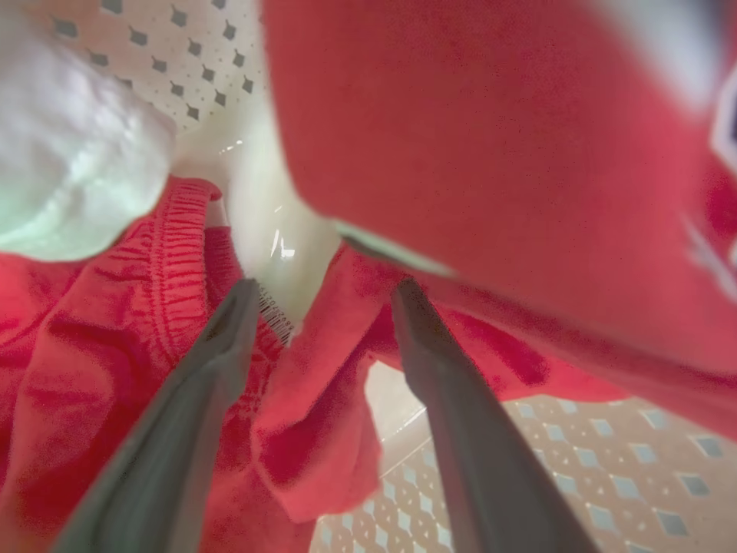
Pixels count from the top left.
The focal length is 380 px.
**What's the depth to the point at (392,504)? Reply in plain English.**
Looking through the camera, the point at (392,504) is about 19.3 cm away.

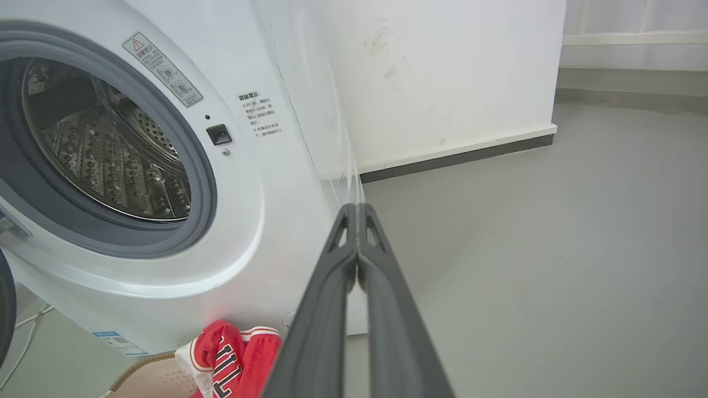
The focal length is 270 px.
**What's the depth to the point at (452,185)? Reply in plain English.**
Looking through the camera, the point at (452,185) is about 91.6 cm away.

